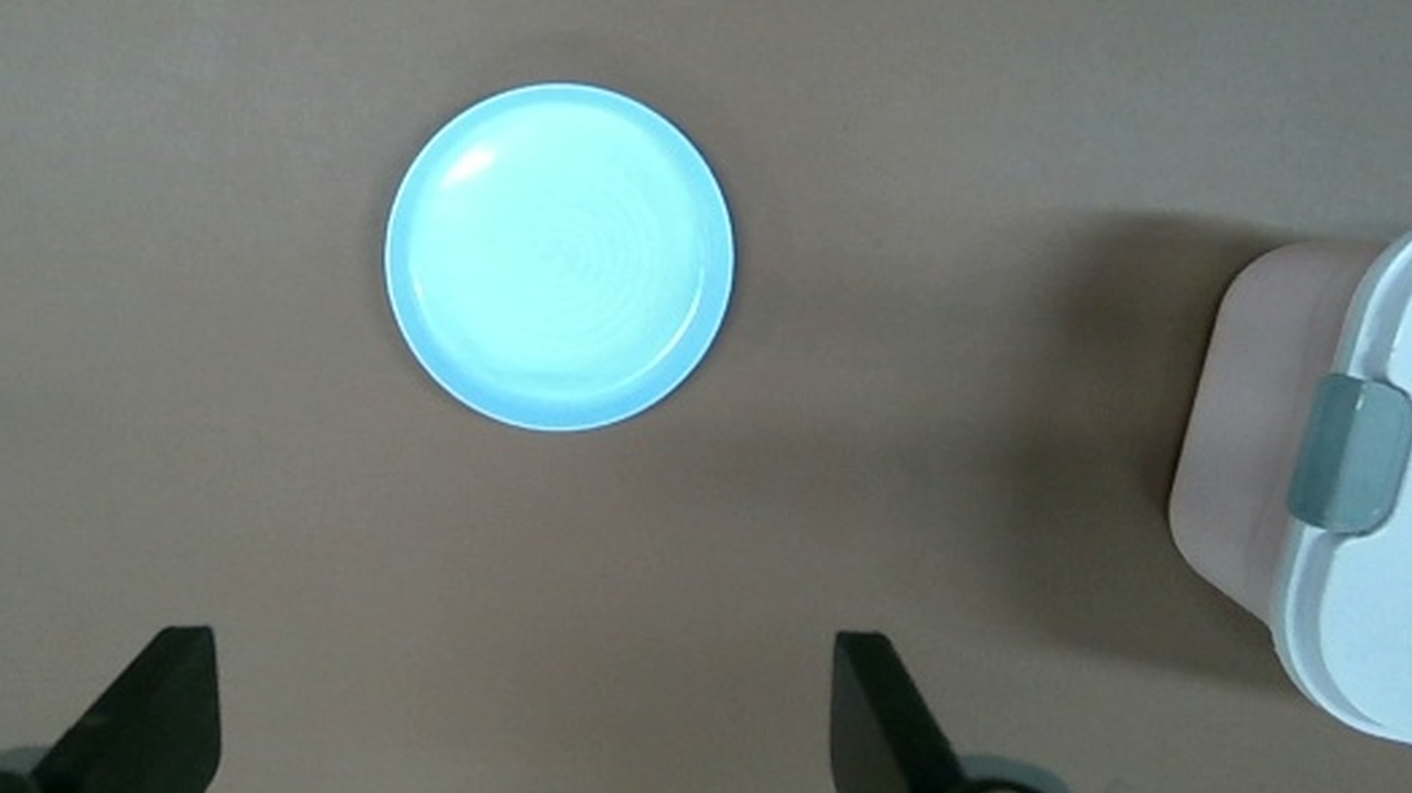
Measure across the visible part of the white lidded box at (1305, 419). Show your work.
Real size ≈ 21.6 cm
Edges: (1305, 245), (1305, 692)
Apparent size = 692 - 245 = 447 px
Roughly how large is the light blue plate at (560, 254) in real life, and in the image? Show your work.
Real size ≈ 18.7 cm
Edges: (385, 258), (735, 258)
Apparent size = 735 - 385 = 350 px
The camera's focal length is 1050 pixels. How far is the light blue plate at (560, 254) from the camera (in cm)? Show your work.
Distance from the camera = focal length * real size / apparent size = 1050 * 18.7 / 350 = 56.1 cm
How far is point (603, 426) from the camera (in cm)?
58.6
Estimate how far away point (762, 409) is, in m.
0.586
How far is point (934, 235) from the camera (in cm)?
57.7
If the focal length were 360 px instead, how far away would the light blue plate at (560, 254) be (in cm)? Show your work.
Distance from the camera = focal length * real size / apparent size = 360 * 18.7 / 350 = 19.2 cm
